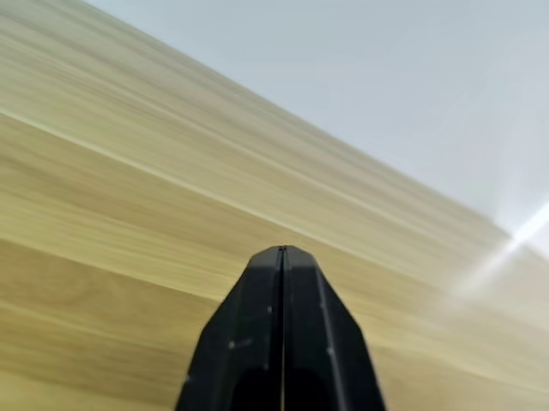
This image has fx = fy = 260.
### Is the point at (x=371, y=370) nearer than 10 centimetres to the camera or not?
yes

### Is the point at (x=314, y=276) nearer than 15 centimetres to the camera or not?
yes

